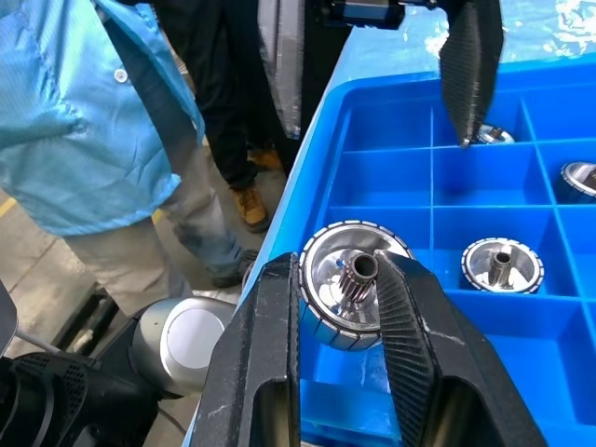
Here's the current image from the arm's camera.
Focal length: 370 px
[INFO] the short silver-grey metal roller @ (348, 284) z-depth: 10.3 centimetres
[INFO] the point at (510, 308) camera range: 15.6 centimetres
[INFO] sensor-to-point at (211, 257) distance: 100.1 centimetres
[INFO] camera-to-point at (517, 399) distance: 5.8 centimetres
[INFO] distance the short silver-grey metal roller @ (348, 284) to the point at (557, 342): 11.9 centimetres
